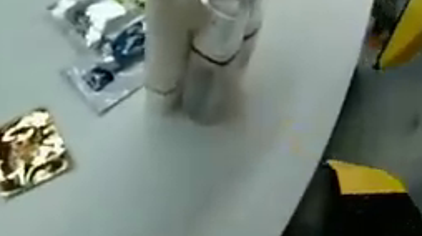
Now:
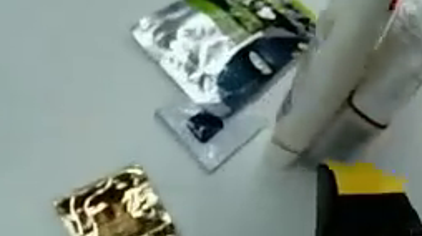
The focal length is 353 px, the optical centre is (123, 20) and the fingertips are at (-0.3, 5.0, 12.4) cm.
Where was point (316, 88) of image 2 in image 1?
[167, 37]
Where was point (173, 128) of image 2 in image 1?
[73, 81]
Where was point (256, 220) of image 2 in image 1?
[136, 150]
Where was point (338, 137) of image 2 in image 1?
[195, 77]
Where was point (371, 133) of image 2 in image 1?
[215, 70]
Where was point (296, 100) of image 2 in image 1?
[153, 48]
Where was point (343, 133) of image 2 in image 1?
[197, 73]
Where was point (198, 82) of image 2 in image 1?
[97, 47]
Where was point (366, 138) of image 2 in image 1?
[213, 75]
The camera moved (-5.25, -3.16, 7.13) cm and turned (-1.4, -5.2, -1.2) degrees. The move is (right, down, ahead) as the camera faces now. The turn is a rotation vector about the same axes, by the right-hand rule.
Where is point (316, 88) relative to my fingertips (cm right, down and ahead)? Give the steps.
Same point in image 1: (167, 37)
Lens distortion: too large to triangulate
Depth by eye ~ 14.5 cm
Right of the camera ~ 9.0 cm
Down from the camera ~ 3.2 cm
From the fingertips = (right, down, depth) - fingertips = (9.0, 3.2, 14.5) - (-0.3, 5.0, 12.4) = (9.3, -1.8, 2.1) cm
Between the fingers? no
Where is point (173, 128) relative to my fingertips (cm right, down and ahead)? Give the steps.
Same point in image 1: (73, 81)
Lens distortion: small
Corrected for the turn = (73, 81) rotated by (1.4, 5.2, 1.2) degrees = (104, 71)
Parallax in x = 104 - 173 = -69 px
Pixels from centre = 104 - 123 = -19 px
Depth = (focal length * move right - pixels from centre * move ahead) / parallax = (353 * (-5.25) - (-19) * 7.13) / (-69) = (-1853.25 - (-135.47)) / (-69) = -1717.78 / (-69) = 24.9 cm
Right of the camera ~ 3.7 cm
Down from the camera ~ 7.9 cm
From the fingertips = (right, down, depth) - fingertips = (3.7, 7.9, 24.9) - (-0.3, 5.0, 12.4) = (4.0, 2.9, 12.5) cm
Between the fingers? no
